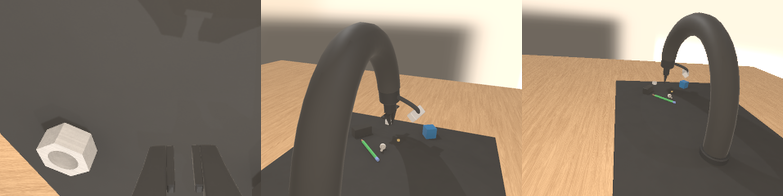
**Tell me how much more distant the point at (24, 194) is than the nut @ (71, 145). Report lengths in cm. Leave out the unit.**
237.8

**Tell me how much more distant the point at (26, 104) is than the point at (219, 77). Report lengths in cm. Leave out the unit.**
4.6

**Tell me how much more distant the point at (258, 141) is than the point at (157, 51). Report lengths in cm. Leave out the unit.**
2.3

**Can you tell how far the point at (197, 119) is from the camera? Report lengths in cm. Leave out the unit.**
16.2

